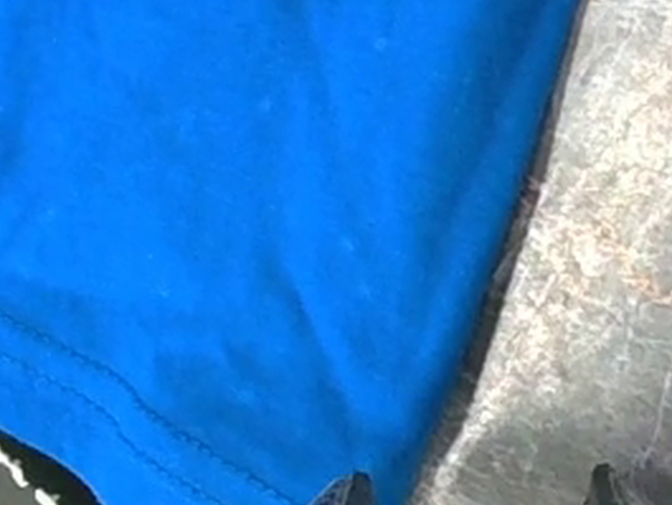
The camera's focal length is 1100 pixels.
Of the spot at (574, 69) and the spot at (239, 148), which one is farther from the camera?
the spot at (239, 148)

which of the spot at (95, 90) and the spot at (376, 381) does the camera see from farther away
the spot at (95, 90)

Let me know whether the spot at (153, 31) is farther from the camera than 30 centimetres. Yes or no?
no

